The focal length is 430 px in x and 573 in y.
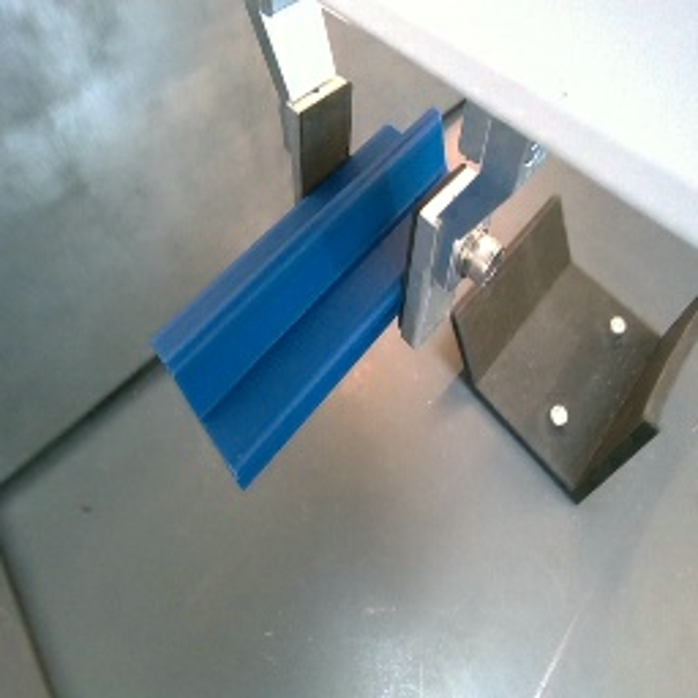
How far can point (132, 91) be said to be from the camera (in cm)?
25.7

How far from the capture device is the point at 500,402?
0.871ft

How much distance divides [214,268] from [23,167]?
110 mm

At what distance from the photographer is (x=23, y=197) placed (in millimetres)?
233

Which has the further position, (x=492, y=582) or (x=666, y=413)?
(x=666, y=413)

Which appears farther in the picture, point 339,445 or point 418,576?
point 339,445

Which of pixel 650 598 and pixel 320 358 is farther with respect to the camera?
pixel 650 598

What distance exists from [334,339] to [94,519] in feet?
0.622

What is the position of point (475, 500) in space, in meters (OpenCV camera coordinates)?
(0.078, 0.065, 0.247)

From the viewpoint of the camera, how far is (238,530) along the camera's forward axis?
237 millimetres

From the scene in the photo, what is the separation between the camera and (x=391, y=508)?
0.244 meters

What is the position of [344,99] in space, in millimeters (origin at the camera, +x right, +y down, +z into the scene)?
(1, -64, 145)

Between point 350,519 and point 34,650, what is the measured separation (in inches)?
6.49

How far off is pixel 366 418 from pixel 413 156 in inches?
5.81

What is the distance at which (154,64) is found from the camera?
26.3 centimetres

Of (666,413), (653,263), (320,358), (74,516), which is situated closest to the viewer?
(320,358)

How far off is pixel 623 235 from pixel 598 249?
0.087 ft

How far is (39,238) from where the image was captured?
23.8 cm

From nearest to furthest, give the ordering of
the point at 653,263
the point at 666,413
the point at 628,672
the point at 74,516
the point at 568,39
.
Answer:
the point at 568,39, the point at 628,672, the point at 74,516, the point at 666,413, the point at 653,263

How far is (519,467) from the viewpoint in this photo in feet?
0.840

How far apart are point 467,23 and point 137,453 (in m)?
0.247

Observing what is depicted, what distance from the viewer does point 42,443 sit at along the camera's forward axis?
0.246 m

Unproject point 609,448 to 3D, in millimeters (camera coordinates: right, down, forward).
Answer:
(141, 38, 222)
